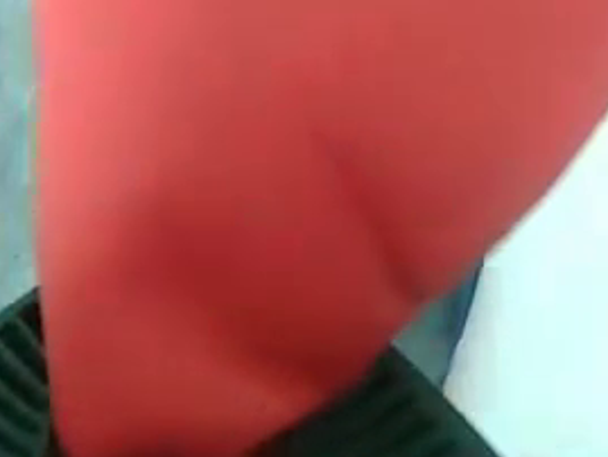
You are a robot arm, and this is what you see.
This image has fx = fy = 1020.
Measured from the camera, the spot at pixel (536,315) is 231mm away.
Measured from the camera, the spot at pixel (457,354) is 240mm away.
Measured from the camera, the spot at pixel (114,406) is 101mm away.
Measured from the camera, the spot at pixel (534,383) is 231mm away.
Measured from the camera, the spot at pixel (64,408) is 102mm away.
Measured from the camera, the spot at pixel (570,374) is 229mm away.
